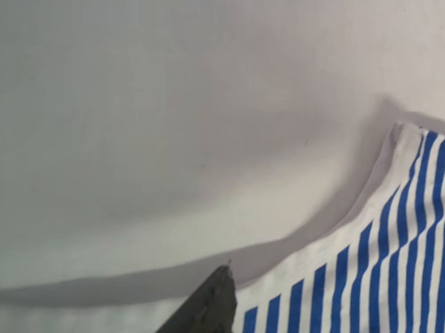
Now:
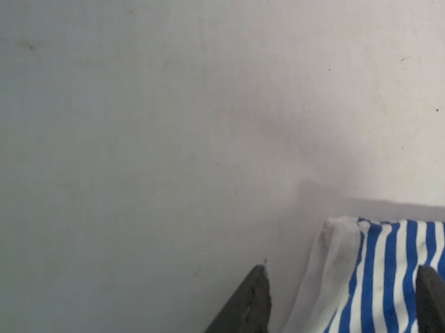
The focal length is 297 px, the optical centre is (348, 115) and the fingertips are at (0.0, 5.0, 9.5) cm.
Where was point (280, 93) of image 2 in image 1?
[366, 25]
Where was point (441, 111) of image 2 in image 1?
out of view
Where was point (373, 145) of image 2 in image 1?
[435, 74]
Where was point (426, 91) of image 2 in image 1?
out of view
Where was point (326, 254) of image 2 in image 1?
[395, 145]
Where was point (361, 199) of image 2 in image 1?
[423, 114]
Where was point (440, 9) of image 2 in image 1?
out of view
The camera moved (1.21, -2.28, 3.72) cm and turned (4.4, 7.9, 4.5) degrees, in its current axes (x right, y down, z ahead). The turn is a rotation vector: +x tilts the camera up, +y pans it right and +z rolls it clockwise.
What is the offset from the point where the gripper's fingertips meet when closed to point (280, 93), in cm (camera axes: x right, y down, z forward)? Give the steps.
In image 1: (366, 25)
Lens distortion: small, but non-square pixels can throw off triangulation
Estimated depth ≈ 11.1 cm
Right of the camera = (x − centre x) × depth ÷ focal length = (280 − 348) × 11.1 ÷ 297 = -2.5 cm
Down from the camera = (y − centre y) × depth ÷ focal length = (93 − 115) × 11.1 ÷ 297 = -0.8 cm
Offset = (right, down, depth) − fingertips = (-2.5, -0.8, 11.1) − (0.0, 5.0, 9.5) = (-2.5, -5.8, 1.6) cm
Is that point where the fingertips would close? no
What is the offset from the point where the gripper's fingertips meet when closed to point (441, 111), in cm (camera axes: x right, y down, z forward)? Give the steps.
In image 1: out of view, so can't triangulate
Estimated depth ≈ 14.5 cm
Right of the camera = (x − centre x) × depth ÷ focal length = (441 − 348) × 14.5 ÷ 297 = 4.5 cm
Down from the camera = (y − centre y) × depth ÷ focal length = (111 − 115) × 14.5 ÷ 297 = -0.2 cm
Offset = (right, down, depth) − fingertips = (4.5, -0.2, 14.5) − (0.0, 5.0, 9.5) = (4.5, -5.2, 5.0) cm
Is that point where the fingertips would close? no
